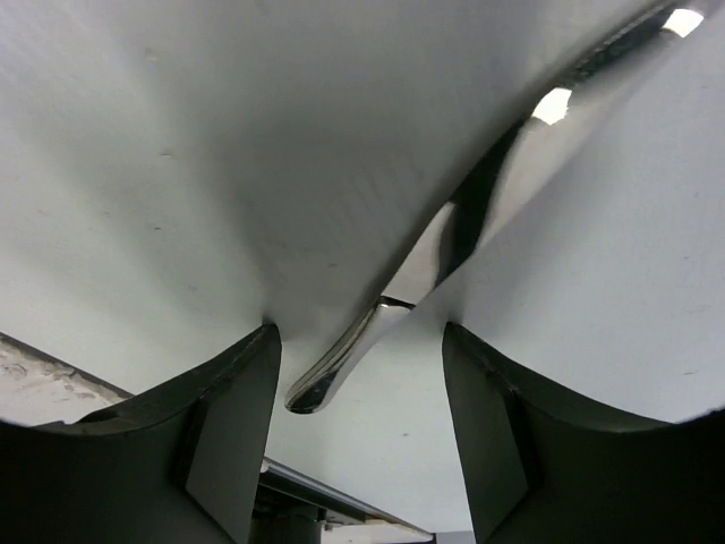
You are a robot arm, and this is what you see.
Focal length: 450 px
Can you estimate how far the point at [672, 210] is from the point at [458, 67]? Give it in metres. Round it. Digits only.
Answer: 0.06
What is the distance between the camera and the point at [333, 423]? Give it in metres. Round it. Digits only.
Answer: 0.22
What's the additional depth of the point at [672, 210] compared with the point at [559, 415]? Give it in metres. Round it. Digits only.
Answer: 0.03
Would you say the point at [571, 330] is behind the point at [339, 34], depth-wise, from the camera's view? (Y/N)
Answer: Y.
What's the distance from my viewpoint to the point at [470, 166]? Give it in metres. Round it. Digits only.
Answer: 0.09
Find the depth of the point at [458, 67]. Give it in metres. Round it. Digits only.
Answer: 0.07
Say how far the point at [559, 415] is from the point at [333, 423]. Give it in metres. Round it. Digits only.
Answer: 0.16
